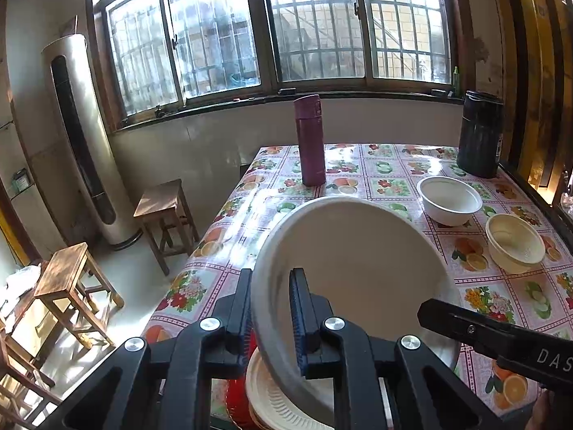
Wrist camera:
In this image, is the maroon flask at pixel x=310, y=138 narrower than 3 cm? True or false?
false
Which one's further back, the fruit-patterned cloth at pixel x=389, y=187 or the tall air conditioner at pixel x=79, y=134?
the tall air conditioner
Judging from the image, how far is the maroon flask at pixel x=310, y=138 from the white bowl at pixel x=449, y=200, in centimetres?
35.6 cm
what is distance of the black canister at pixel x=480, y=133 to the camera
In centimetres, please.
49.9 cm
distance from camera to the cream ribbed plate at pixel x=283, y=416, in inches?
7.4 in
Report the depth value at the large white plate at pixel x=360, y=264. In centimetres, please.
14.9 cm
